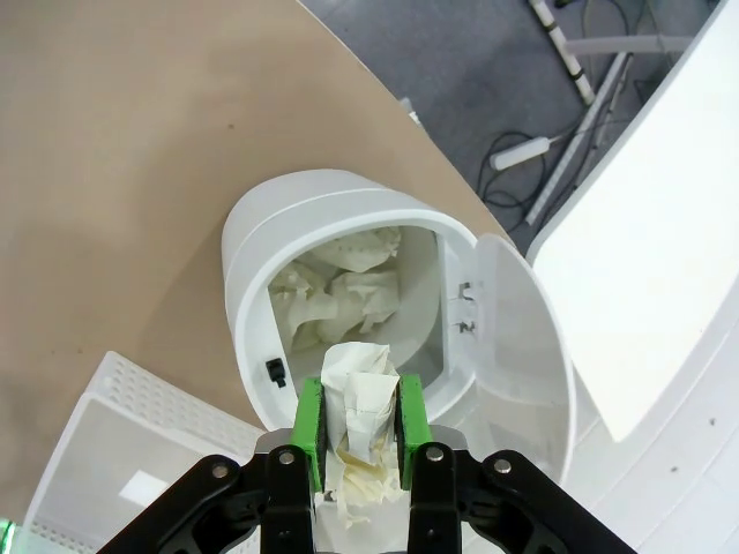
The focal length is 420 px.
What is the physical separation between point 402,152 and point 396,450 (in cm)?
23.7

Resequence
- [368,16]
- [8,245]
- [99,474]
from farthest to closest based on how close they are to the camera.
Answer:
[368,16]
[99,474]
[8,245]

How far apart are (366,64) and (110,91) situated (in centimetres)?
105.9

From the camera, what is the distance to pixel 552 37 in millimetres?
1233

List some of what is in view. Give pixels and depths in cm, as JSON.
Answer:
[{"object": "round white bin", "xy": [248, 247], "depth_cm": 19.2}, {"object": "scrunched-up paper", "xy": [352, 369], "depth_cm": 13.3}]

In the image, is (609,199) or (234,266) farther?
(609,199)

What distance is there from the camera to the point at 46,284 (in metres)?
0.245

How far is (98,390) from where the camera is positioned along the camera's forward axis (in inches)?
8.89

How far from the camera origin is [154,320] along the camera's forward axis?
289 mm

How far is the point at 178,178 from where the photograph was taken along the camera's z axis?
10.14 inches

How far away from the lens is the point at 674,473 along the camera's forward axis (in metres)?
0.872

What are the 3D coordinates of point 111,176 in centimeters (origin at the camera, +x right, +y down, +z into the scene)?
(-17.4, -7.6, 23.9)

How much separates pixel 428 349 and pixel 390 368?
0.141m

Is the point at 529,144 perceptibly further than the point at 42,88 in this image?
Yes

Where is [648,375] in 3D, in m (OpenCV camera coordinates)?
(0.517, 0.161, 0.648)

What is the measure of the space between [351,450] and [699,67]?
2.219 ft

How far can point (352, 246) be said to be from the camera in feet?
0.971

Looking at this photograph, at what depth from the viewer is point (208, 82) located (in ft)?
0.785
